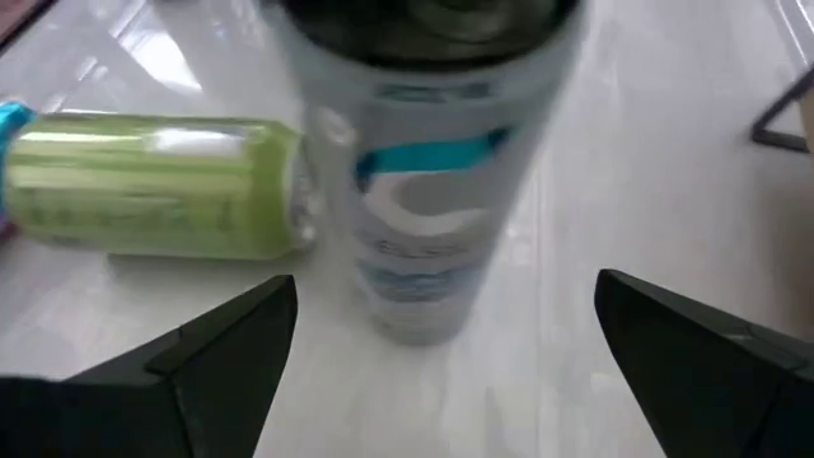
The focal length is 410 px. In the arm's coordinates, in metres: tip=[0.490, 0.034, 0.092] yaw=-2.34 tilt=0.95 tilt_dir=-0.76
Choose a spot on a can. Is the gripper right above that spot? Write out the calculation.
Can: at (131, 185)
Going straight down, the gripper lands at: (431, 384)
Gap right in the picture ~ -0.123 m
Gap up in the picture ~ 0.061 m
Picture right, in the arm's axes = (cos(yaw), sin(yaw)) = (cos(-2.34), sin(-2.34)) = (-0.696, -0.718)
Picture up, in the arm's axes = (-sin(yaw), cos(yaw)) = (0.718, -0.696)
Move = gap right * picture right + gap up * picture up = -0.123 * (-0.696, -0.718) + 0.061 * (0.718, -0.696) = (0.129, 0.046) m
Target = tip + move = (0.490, 0.034) + (0.129, 0.046) = (0.619, 0.080) m
Length of the move = sqrt(0.129**2 + 0.046**2) = 0.137 m
Lined up (within 0.02 m)? 0.137 >= 0.02, so no
